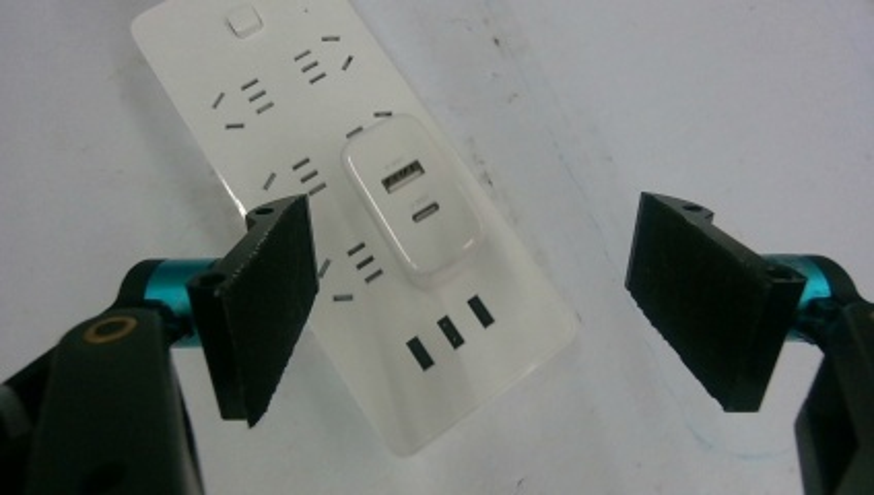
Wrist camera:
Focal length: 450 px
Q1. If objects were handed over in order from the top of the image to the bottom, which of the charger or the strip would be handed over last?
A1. the charger

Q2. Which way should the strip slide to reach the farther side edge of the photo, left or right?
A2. right

